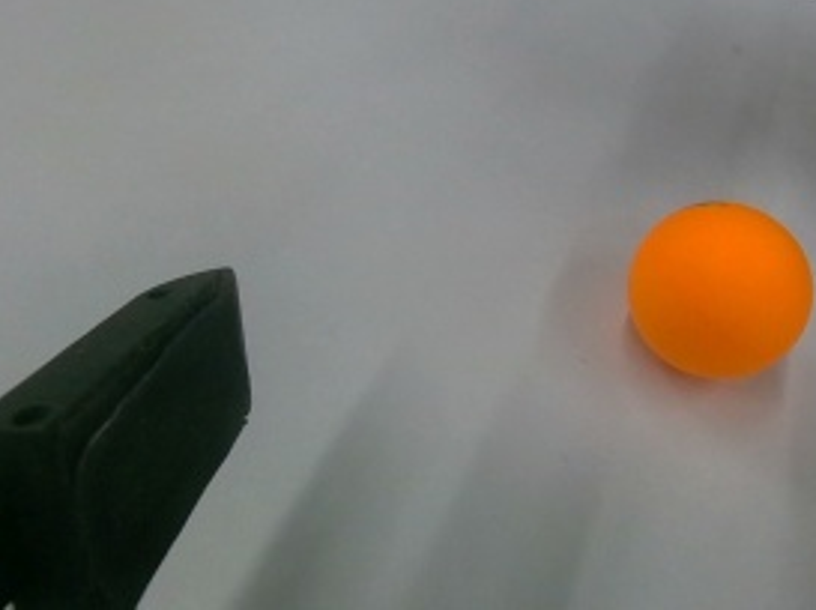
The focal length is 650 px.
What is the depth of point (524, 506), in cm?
13.0
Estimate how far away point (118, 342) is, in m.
0.069
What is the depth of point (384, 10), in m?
0.252
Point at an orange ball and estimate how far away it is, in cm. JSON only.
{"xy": [718, 273], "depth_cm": 13.4}
